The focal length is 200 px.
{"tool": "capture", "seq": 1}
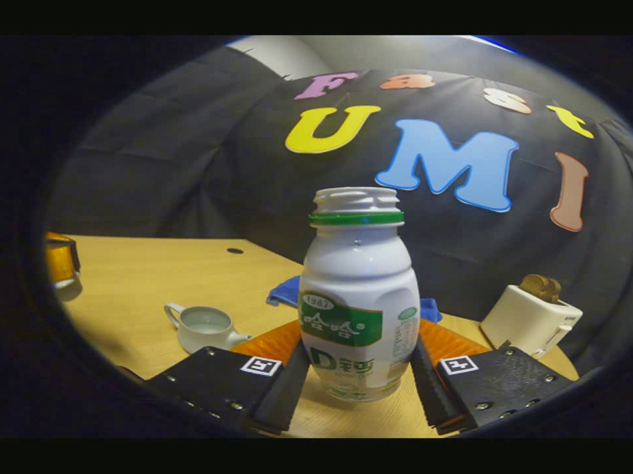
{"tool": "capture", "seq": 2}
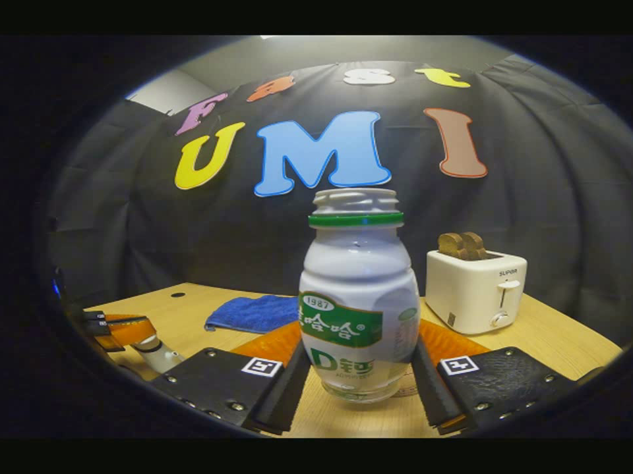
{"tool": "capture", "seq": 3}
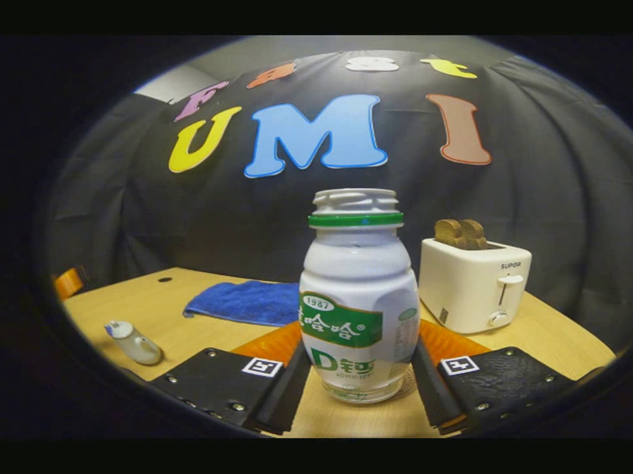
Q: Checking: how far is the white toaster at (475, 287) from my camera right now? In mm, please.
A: roughly 182 mm
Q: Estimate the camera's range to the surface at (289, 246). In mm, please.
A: roughly 484 mm
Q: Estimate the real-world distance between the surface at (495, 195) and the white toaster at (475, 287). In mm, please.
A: roughly 349 mm
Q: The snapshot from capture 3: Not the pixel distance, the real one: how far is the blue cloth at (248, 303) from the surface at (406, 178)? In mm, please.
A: roughly 435 mm
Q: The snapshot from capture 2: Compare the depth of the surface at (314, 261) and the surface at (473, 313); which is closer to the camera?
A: the surface at (314, 261)
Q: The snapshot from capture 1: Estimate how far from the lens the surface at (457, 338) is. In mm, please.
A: roughly 79 mm
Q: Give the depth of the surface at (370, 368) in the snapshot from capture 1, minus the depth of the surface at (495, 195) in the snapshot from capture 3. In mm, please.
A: -252 mm
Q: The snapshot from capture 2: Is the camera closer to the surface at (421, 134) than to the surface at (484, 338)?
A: nope
